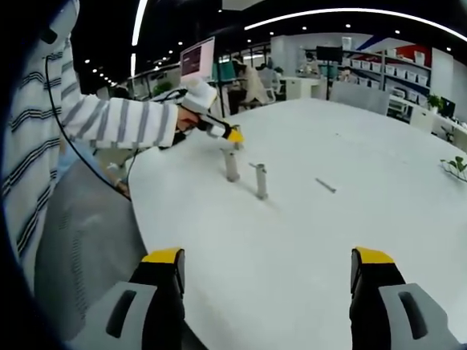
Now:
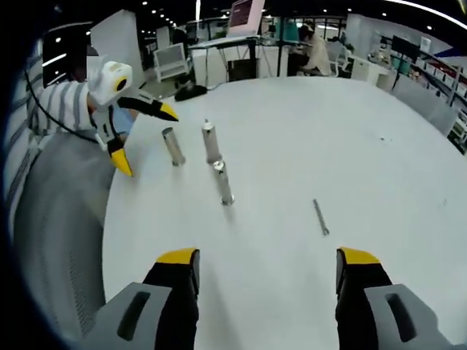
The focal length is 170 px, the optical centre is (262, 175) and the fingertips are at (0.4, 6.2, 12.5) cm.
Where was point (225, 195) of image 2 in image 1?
[263, 190]
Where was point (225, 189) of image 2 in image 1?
[263, 183]
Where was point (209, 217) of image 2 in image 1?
[256, 209]
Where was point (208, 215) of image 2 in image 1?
[254, 208]
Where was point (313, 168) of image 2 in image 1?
[304, 162]
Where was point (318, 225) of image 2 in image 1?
[326, 189]
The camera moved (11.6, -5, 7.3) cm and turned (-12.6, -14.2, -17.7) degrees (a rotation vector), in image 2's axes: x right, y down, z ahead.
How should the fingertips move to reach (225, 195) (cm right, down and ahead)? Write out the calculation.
Match in image 1: (263, 190)
Lens distortion: small
With the camera's turn undone = (263, 190) rotated by (12.6, 14.2, 17.7) degrees = (307, 159)
Parallax in x = 307 - 225 = 82 px
Pixels from centre = 307 - 262 = 45 px
Depth = (focal length · move right - pixels from centre · move ahead) / parallax = (170 · 11.6 - 45 · 7.3) / 82 = (1972 - 328.5) / 82 = 1643.5 / 82 = 20.0 cm
Right of the camera ≈ -4.5 cm
Down from the camera ≈ 2.4 cm
Offset = (right, down, depth) - fingertips = (-4.5, 2.4, 20.0) - (0.4, 6.2, 12.5) = (-4.9, -3.8, 7.5) cm
Between the fingers? no
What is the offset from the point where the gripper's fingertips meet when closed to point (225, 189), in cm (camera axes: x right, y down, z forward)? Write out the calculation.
Match in image 1: (263, 183)
Lens distortion: small
With the camera's turn undone = (263, 183) rotated by (12.6, 14.2, 17.7) degrees = (309, 152)
Parallax in x = 309 - 225 = 84 px
Pixels from centre = 309 - 262 = 47 px
Depth = (focal length · move right - pixels from centre · move ahead) / parallax = (170 · 11.6 - 47 · 7.3) / 84 = (1972 - 343.1) / 84 = 1628.9 / 84 = 19.4 cm
Right of the camera = (x - centre x) · depth / focal length = (225 - 262) · 19.4 / 170 = -4.2 cm
Down from the camera = (y - centre y) · depth / focal length = (189 - 175) · 19.4 / 170 = 1.6 cm
Offset = (right, down, depth) - fingertips = (-4.2, 1.6, 19.4) - (0.4, 6.2, 12.5) = (-4.6, -4.6, 6.9) cm
Between the fingers? no
